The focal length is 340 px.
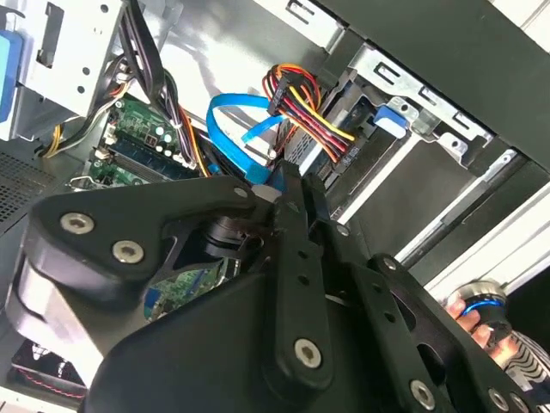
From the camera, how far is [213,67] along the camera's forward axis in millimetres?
314

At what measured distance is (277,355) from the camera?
6.2 centimetres

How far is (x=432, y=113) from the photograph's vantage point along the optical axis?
0.529ft

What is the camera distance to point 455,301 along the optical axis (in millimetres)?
444

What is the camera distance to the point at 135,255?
2.86 inches

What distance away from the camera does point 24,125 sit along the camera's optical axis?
190 millimetres

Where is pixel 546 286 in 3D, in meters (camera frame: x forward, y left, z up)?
(0.474, -0.385, -0.117)

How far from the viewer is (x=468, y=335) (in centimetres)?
10.1

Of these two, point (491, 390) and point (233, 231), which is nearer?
point (491, 390)

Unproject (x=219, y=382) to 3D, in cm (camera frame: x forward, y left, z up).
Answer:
(6.1, 1.0, -3.2)

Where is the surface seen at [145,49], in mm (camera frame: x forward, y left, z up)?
(191, 72, 87)

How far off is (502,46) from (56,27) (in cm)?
19.4

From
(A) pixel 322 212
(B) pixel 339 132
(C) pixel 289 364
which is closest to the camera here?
(C) pixel 289 364

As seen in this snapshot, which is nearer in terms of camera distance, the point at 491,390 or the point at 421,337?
the point at 491,390

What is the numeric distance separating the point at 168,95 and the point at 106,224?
0.657 feet

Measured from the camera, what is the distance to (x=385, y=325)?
3.27 inches

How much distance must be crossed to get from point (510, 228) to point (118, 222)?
449 millimetres

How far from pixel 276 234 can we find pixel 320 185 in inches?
2.49

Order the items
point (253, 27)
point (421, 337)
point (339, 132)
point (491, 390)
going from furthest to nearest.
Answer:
point (253, 27) → point (339, 132) → point (421, 337) → point (491, 390)

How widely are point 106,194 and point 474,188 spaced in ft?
0.591

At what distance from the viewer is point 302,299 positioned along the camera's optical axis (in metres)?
0.078

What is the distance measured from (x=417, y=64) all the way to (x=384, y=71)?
1.4 centimetres

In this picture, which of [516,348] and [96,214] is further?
[516,348]
